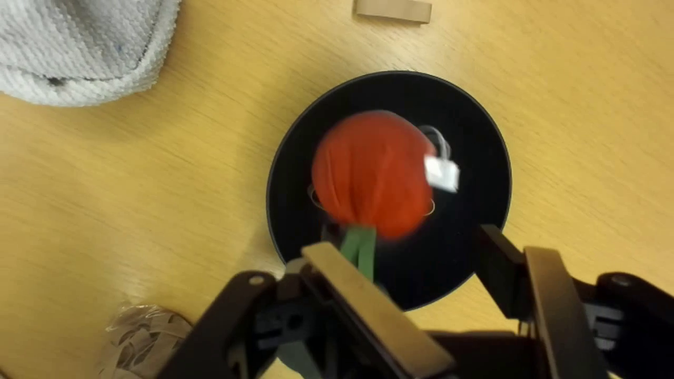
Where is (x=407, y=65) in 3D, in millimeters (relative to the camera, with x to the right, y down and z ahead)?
(54, -100, 304)

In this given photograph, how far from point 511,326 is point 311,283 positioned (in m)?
0.344

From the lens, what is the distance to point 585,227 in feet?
1.207

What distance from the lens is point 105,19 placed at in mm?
221

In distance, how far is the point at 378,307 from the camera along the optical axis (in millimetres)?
94

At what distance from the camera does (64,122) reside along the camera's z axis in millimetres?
278

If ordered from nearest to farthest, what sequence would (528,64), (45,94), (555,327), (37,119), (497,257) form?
1. (555,327)
2. (497,257)
3. (45,94)
4. (37,119)
5. (528,64)

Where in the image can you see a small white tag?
(443, 173)

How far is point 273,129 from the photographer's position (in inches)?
11.87

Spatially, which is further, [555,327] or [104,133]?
[104,133]

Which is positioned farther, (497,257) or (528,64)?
(528,64)

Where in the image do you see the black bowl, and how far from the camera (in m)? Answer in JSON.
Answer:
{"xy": [474, 179], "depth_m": 0.297}

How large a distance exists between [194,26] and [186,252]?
0.574 feet

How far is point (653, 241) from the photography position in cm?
38.1

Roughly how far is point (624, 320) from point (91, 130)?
0.324m

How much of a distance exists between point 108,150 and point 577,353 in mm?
310

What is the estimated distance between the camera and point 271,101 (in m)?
0.296

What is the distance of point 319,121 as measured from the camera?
0.259 meters

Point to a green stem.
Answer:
[359,247]

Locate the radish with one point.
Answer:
[374, 169]

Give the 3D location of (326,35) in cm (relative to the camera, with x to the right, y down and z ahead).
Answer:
(-0.9, -11.7, 28.9)
